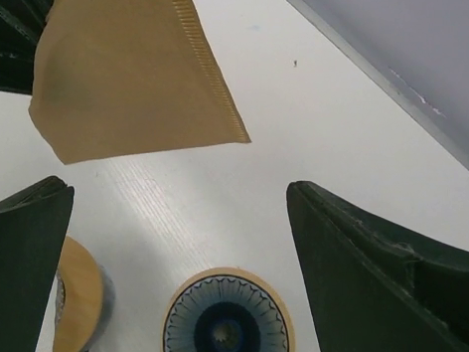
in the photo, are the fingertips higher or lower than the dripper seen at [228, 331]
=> Higher
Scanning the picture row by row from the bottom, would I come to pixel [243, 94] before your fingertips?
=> No
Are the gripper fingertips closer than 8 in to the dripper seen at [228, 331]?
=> No
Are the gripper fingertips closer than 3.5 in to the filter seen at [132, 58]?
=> Yes
